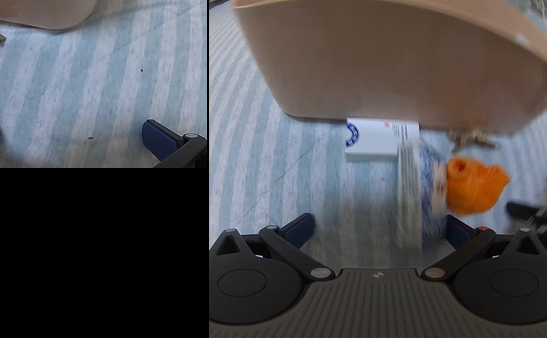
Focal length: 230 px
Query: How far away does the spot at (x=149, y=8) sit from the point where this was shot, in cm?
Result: 17.8 cm
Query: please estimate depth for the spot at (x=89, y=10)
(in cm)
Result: 15.5 cm
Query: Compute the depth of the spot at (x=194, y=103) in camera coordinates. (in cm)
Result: 15.3 cm
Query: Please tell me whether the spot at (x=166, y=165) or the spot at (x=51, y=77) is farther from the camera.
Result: the spot at (x=51, y=77)
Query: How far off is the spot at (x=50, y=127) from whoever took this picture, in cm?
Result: 13.6 cm
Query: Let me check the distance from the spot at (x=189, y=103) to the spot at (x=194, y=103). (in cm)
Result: 0.5 cm
